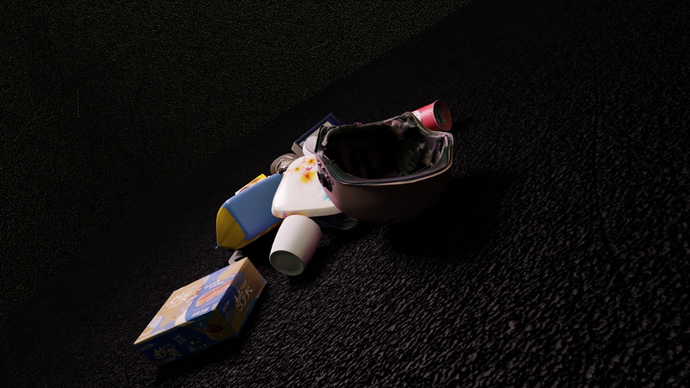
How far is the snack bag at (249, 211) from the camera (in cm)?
115.2
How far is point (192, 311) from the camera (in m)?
0.89
